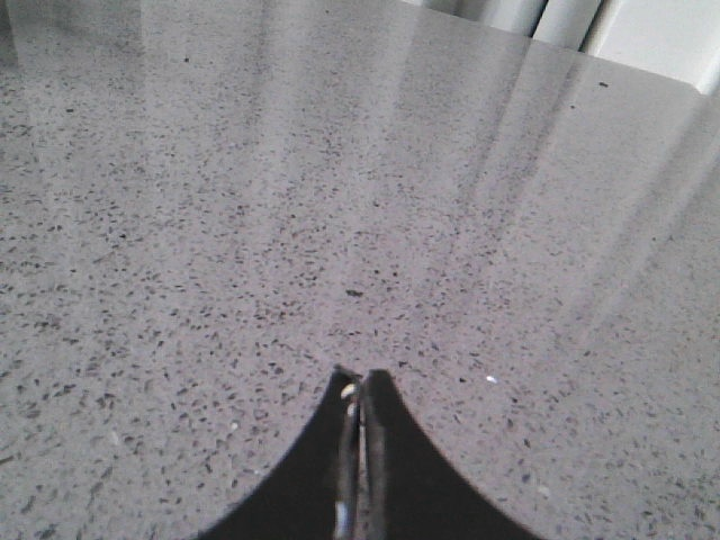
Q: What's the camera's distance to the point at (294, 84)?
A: 13.7in.
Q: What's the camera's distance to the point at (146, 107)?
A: 11.0in.
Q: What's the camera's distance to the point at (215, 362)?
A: 6.5in.
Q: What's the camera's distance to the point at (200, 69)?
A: 13.0in.
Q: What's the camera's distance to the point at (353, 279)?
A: 8.3in.
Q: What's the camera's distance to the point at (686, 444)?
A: 7.3in.
